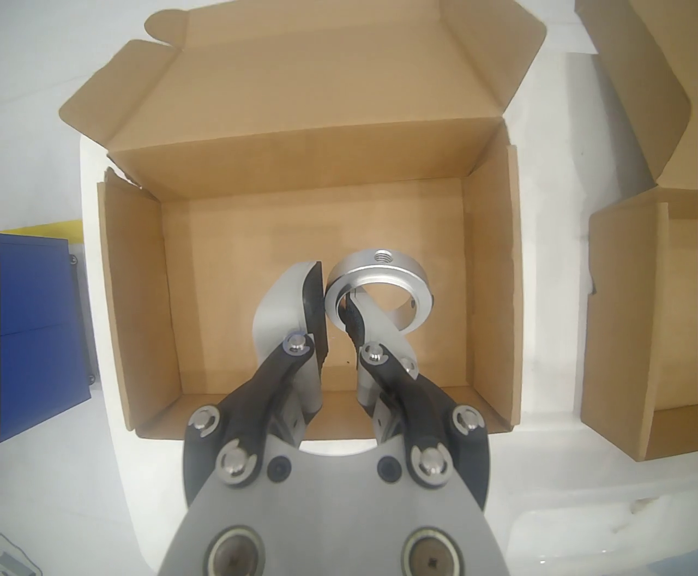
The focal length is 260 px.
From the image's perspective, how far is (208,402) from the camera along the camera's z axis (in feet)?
0.85

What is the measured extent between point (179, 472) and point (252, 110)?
379 millimetres

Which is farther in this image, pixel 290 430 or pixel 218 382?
pixel 218 382

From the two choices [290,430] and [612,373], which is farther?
[612,373]

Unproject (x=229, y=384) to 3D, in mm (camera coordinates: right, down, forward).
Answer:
(-113, 101, 268)

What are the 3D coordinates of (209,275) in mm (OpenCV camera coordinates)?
(-131, -12, 263)

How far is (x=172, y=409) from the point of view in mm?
246

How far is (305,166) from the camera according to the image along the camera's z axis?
8.74 inches

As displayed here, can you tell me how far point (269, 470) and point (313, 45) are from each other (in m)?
0.35

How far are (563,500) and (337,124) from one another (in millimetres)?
434

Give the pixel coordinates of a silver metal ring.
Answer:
(376, 264)

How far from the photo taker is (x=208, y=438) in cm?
6.6

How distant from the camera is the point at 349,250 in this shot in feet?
0.83

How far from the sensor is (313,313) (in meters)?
0.12

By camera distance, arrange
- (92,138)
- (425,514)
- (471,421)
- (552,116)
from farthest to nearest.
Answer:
(552,116)
(92,138)
(471,421)
(425,514)

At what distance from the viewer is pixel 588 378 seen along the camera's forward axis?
241 millimetres

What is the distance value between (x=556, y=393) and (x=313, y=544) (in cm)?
30.9

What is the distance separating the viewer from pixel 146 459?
28.6cm
